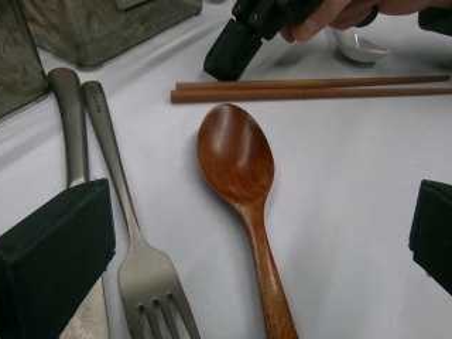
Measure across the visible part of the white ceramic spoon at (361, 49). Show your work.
True span ≈ 4.8 cm
Edges: (335, 31), (377, 60)
Apparent span = √((377 − 335)² + (60 − 31)²) = 51 px
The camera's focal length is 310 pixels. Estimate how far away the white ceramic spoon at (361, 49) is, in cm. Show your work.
Depth = focal length × true span / apparent span = 310 × 4.8 / 51 = 29.2 cm
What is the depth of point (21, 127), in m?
0.176
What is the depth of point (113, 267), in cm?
13.0
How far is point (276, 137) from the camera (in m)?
0.198
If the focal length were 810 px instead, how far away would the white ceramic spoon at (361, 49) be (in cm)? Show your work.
Depth = focal length × true span / apparent span = 810 × 4.8 / 51 = 76.2 cm
